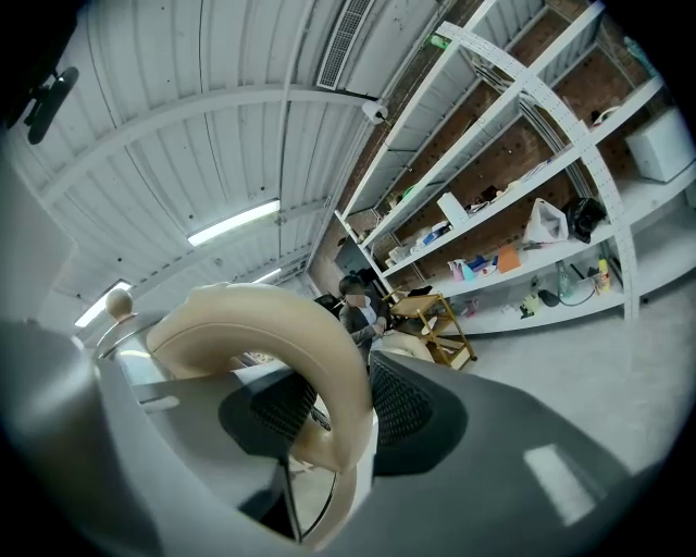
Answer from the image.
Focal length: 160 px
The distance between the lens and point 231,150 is 120.2 cm.
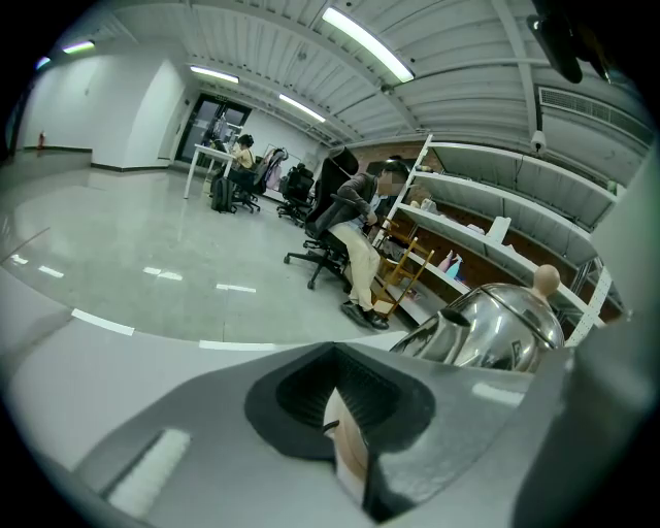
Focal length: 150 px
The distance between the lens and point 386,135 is 284.6 cm.
